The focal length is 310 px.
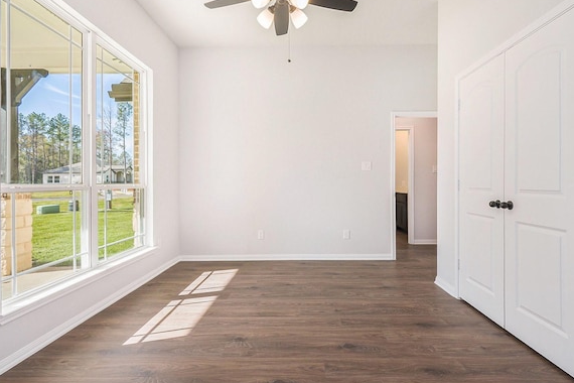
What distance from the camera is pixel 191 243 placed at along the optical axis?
4.44 m

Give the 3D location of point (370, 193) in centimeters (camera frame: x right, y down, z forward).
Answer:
(117, 2, 433)

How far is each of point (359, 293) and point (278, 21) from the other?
102 inches

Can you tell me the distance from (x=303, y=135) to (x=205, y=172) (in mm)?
1480

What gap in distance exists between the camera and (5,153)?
6.23 feet

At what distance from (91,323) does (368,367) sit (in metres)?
2.08

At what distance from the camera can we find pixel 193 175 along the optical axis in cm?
439

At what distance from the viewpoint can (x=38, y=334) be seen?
80.8 inches

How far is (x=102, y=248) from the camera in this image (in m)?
2.93

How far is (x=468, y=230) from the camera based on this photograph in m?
2.68

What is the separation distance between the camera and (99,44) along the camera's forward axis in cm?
277

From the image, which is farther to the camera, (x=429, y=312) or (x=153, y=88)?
(x=153, y=88)

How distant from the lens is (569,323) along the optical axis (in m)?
1.70

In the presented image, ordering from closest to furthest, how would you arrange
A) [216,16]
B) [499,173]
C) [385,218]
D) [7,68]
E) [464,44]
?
[7,68]
[499,173]
[464,44]
[216,16]
[385,218]

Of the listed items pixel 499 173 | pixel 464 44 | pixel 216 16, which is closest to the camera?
pixel 499 173

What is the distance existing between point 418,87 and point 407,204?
2326 mm

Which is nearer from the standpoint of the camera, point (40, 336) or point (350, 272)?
point (40, 336)

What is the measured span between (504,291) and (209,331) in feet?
7.06

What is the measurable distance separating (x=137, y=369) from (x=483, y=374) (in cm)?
198

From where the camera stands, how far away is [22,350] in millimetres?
1930

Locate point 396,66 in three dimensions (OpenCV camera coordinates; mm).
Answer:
(1532, -1762, 4279)

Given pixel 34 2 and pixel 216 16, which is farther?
pixel 216 16

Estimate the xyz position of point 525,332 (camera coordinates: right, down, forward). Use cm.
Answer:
(156, 92, 204)
